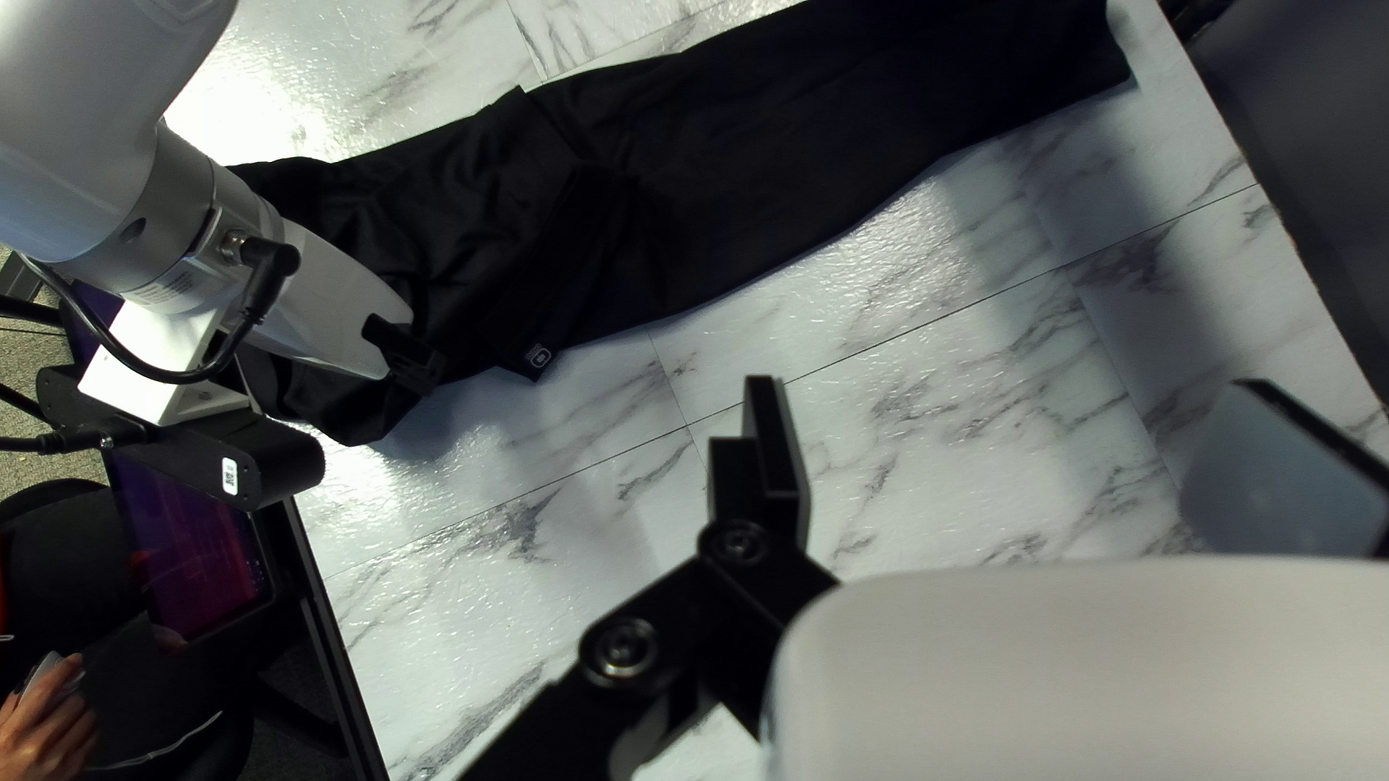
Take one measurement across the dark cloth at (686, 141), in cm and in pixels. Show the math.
True span ~ 19.4 cm
Edge pixels: (662, 57), (730, 289)
Apparent span = sqrt((730 - 662)**2 + (289 - 57)**2) = 242 px
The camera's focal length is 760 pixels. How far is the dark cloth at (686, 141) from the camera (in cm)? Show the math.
Depth = focal length * true span / apparent span = 760 * 19.4 / 242 = 60.9 cm
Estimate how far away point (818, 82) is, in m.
0.596
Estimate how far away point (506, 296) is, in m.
0.577
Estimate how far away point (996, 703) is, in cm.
6.6
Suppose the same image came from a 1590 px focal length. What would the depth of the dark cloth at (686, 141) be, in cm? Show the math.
Depth = focal length * true span / apparent span = 1590 * 19.4 / 242 = 127.5 cm
